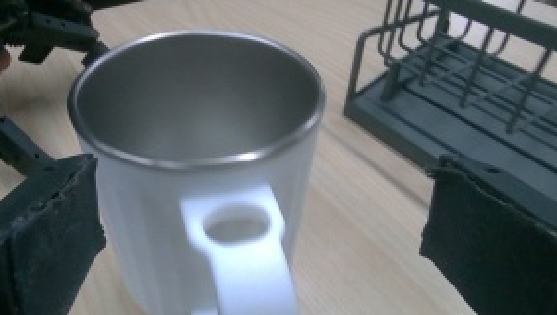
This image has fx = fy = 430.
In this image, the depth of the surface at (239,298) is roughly eleven centimetres.
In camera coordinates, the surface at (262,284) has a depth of eleven centimetres.
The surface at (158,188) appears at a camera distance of twelve centimetres.
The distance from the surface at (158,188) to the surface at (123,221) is three centimetres.
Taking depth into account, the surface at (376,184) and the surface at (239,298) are eighteen centimetres apart.
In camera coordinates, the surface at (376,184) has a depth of twenty-seven centimetres.
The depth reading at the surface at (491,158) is twenty-six centimetres.
